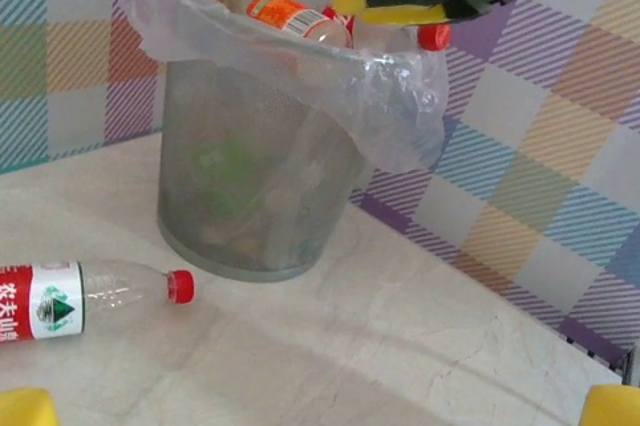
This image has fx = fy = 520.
Which side of the image centre is crowded by the red cap @ (181,282), right or left?
(A) left (B) right
(A) left
Were the red cap @ (181,282) dragged directly toward the gripper, would it drift right or left in this view?
(A) left (B) right
(B) right
